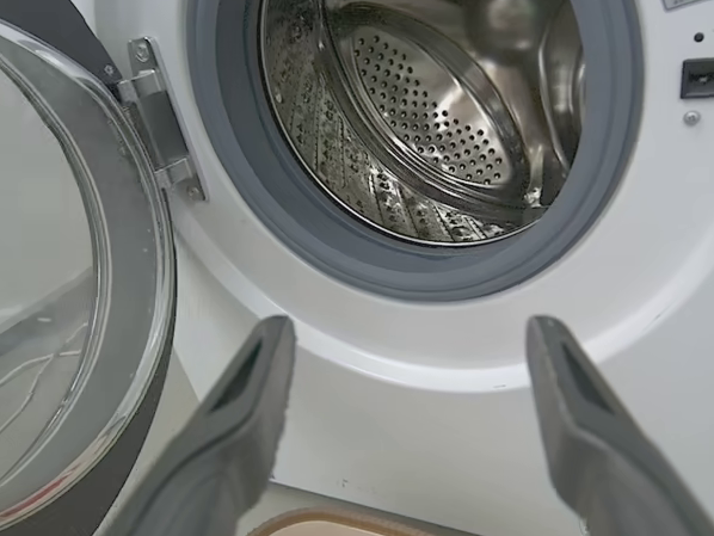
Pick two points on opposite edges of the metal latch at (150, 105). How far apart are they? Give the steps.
Actual span ≈ 12.6 cm
Edge pixels: (129, 42), (178, 190)
Apparent span = √((178 − 129)² + (190 − 42)²) = 156 px
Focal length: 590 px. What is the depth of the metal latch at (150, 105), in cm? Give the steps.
Depth = focal length × actual span ÷ apparent span = 590 × 12.6 ÷ 156 = 47.7 cm
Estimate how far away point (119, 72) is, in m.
0.46
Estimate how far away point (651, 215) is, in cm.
38.5
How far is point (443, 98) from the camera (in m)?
0.79
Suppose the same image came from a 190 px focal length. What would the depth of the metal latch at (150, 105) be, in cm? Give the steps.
Depth = focal length × actual span ÷ apparent span = 190 × 12.6 ÷ 156 = 15.3 cm
